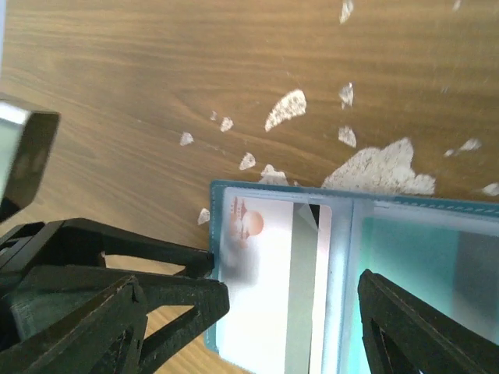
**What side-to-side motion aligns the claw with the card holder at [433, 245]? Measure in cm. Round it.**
right: 7 centimetres

